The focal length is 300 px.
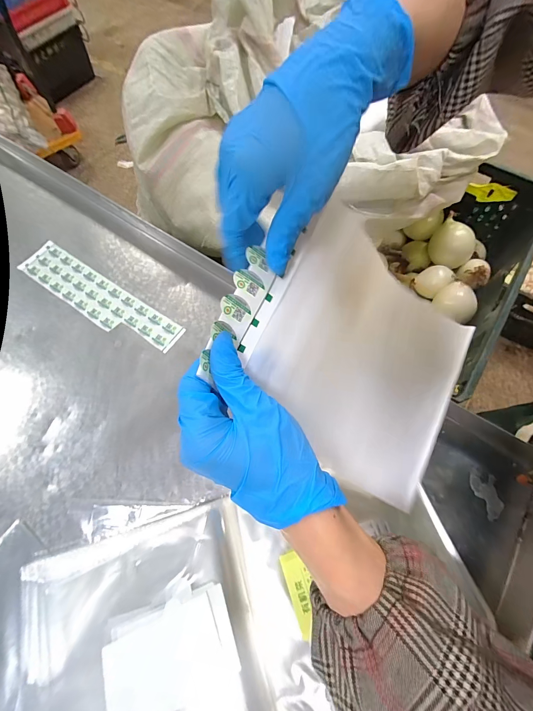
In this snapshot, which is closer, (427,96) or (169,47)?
(427,96)

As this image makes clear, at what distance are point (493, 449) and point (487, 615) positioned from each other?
0.528 feet

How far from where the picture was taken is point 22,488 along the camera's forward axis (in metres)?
0.343

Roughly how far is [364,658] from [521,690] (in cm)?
9.5

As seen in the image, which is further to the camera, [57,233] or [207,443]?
[57,233]

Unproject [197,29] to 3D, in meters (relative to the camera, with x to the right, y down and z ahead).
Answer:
(-0.163, -0.763, 0.711)

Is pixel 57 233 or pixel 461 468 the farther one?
pixel 57 233

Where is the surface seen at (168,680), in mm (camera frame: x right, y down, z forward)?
(-79, 262, 245)

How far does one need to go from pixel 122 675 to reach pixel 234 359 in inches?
11.29

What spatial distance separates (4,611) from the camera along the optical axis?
293 millimetres

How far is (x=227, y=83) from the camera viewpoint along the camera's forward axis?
1.924 feet

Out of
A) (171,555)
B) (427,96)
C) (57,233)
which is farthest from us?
(57,233)

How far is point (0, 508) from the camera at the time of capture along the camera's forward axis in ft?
1.094

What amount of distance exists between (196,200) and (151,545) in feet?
1.989

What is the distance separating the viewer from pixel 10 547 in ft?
1.032

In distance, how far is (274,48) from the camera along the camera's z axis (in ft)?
2.004

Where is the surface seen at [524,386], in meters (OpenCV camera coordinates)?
(1.080, 0.130, 1.270)

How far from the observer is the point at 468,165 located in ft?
2.011

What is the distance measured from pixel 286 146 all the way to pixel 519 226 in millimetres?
894

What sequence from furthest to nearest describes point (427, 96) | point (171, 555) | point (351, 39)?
point (171, 555), point (427, 96), point (351, 39)

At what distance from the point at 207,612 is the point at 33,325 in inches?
16.86

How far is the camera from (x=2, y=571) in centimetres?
30.6

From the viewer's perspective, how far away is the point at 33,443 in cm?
36.8
